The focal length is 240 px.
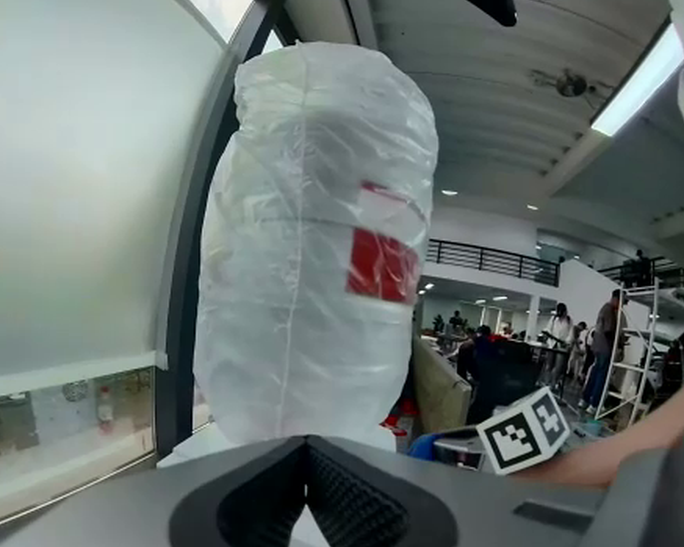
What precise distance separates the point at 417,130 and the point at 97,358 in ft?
2.635

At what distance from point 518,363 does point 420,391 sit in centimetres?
103.9

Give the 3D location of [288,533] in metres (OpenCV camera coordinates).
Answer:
(-0.018, 0.107, 0.060)

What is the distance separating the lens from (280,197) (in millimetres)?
184

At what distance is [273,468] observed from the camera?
6.3cm

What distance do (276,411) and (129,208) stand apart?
0.683 m

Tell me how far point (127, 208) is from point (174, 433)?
70.6 centimetres

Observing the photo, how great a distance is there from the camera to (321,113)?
18.2 centimetres

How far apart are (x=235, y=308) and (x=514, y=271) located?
7.906 meters

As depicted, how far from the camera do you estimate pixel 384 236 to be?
0.674 feet

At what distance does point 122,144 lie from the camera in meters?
0.444

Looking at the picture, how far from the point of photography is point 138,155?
49.6cm

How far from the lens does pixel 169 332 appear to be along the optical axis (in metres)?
0.578

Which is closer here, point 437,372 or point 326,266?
point 326,266

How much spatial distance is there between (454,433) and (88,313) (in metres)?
0.822

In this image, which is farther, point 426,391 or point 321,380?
point 426,391

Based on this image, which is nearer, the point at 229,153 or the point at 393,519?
the point at 393,519

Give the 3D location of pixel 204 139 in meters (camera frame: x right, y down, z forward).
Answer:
(-0.421, -0.453, 0.660)

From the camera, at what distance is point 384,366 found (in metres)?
0.209

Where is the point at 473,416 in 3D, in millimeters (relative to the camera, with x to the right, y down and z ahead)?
(1031, 1020, 1483)

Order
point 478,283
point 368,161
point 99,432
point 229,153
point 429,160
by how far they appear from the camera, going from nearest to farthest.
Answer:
point 368,161 < point 229,153 < point 429,160 < point 99,432 < point 478,283

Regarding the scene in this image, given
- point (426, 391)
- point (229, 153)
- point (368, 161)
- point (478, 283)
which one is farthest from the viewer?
point (478, 283)

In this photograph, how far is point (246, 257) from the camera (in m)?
0.184
